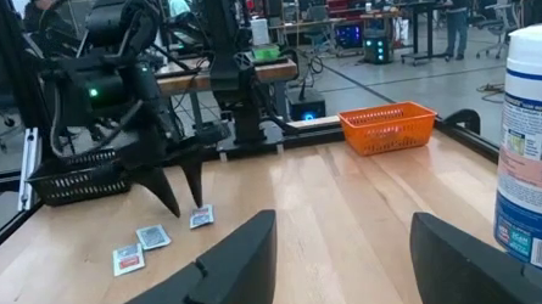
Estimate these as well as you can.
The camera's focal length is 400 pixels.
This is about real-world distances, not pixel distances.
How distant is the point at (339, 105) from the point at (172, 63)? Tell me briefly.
approx 57.7in
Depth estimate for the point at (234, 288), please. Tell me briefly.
Its depth is about 2.6in.
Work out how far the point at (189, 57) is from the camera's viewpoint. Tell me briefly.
81.8in or so.
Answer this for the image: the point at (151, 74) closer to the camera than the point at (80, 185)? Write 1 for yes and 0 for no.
1
